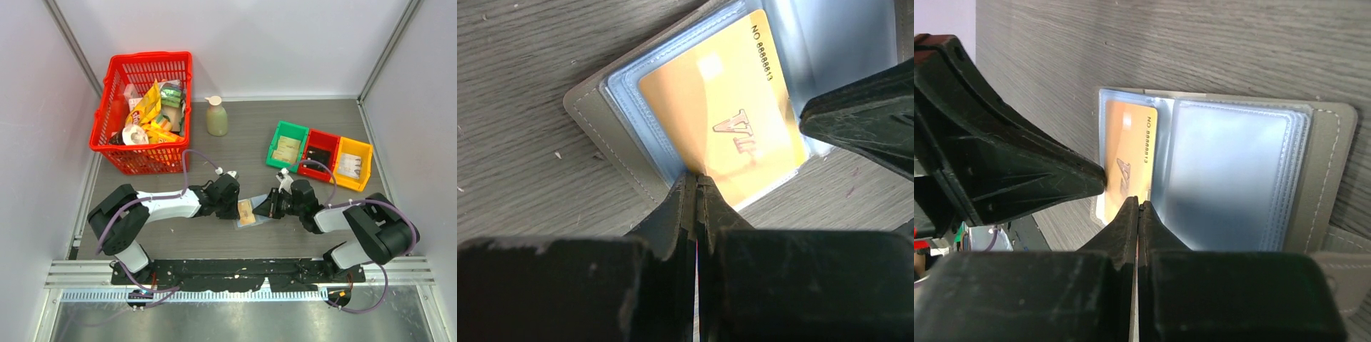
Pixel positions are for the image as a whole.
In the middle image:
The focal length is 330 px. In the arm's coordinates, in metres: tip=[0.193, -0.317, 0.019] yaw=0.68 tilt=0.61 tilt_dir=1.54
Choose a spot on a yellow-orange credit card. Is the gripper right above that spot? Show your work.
Yellow-orange credit card: at (719, 117)
Spot straight below the gripper: (687, 172)
Offset right in the picture: about 0.010 m
Offset up in the picture: about 0.030 m
Picture right, in the arm's axes = (cos(yaw), sin(yaw)) = (cos(0.68), sin(0.68)) = (0.778, 0.629)
Picture up, in the arm's axes = (-sin(yaw), cos(yaw)) = (-0.629, 0.778)
Move = offset right * picture right + offset up * picture up = 0.010 * (0.778, 0.629) + 0.030 * (-0.629, 0.778) = (-0.011, 0.030) m
Goal = tip + move = (0.193, -0.317) + (-0.011, 0.030) = (0.182, -0.287) m
Distance to move = sqrt((-0.011)^2 + 0.030^2) = 0.032 m
Lined up (within 0.02 m)? 0.032 >= 0.02, so no
